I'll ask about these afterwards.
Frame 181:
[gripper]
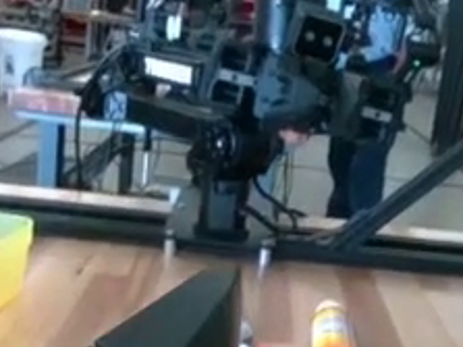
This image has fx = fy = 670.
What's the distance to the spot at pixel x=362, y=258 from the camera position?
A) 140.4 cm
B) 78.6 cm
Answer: B
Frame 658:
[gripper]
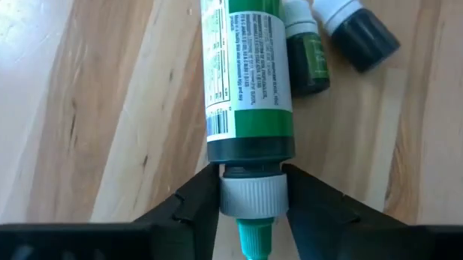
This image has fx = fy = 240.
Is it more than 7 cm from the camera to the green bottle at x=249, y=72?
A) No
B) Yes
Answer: B
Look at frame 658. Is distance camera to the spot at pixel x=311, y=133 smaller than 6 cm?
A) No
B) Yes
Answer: A
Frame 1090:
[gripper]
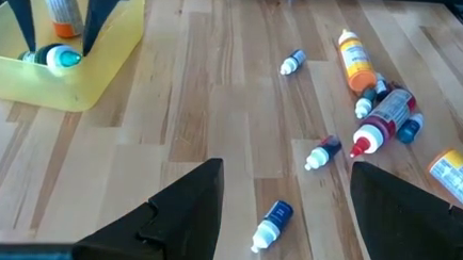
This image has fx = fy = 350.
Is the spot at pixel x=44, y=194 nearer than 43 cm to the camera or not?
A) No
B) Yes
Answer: B
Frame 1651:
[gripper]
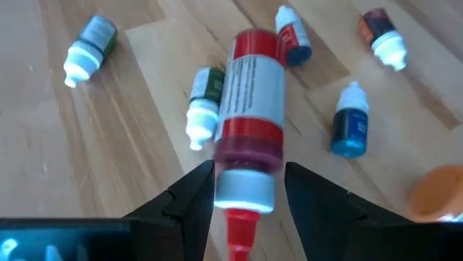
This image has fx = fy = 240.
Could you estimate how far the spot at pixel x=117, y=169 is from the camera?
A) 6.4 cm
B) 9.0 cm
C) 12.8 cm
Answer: C
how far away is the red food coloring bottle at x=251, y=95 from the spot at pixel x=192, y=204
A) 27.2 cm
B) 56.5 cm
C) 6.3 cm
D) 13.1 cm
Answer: C
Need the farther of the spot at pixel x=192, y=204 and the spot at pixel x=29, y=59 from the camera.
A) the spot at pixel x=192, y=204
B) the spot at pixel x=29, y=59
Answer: B
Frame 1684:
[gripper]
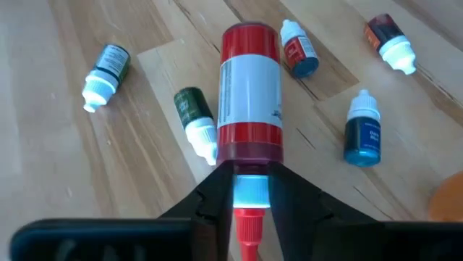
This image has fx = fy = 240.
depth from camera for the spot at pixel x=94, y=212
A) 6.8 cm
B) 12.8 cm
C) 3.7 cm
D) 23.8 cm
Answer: B
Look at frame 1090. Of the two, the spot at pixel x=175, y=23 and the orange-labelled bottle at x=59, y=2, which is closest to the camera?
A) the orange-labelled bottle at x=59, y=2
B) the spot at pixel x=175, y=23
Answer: A
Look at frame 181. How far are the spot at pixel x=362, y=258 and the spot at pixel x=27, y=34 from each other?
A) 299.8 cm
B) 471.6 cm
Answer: B
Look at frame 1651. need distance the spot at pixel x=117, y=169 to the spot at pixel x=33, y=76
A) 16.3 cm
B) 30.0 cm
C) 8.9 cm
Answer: C
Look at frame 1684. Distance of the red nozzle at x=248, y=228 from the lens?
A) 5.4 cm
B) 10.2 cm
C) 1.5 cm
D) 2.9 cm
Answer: B
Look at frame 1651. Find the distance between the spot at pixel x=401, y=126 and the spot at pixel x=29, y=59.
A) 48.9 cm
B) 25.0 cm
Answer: B
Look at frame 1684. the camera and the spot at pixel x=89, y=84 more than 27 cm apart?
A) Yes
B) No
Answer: B
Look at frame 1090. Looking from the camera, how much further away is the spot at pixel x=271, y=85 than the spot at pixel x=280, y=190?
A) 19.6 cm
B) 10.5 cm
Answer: B
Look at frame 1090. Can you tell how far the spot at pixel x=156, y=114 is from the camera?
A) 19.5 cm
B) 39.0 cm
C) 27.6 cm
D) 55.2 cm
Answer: B
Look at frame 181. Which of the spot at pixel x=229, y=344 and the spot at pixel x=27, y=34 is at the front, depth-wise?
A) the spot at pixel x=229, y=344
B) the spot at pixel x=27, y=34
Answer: A
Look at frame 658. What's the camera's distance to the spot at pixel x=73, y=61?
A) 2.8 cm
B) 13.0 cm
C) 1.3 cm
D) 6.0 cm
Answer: B
